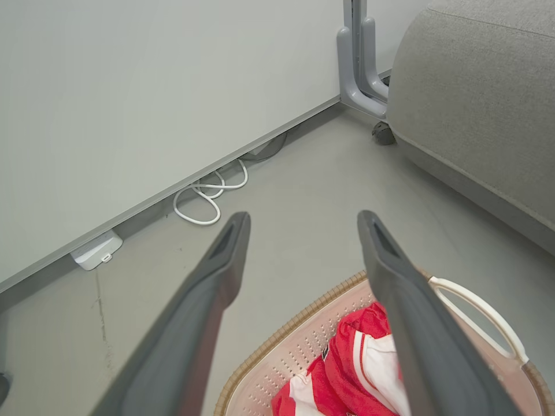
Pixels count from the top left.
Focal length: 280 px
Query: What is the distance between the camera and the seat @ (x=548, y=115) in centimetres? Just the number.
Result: 28.7
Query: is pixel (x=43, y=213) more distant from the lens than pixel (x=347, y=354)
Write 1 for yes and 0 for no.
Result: 1
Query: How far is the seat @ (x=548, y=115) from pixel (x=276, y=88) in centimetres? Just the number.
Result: 51.2
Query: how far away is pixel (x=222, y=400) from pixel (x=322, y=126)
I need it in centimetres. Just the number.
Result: 70.7
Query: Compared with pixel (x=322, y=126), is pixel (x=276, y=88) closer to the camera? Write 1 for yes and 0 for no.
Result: 1
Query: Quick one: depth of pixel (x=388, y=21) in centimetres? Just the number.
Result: 69.1
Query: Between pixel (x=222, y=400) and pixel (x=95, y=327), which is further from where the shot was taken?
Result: pixel (x=95, y=327)
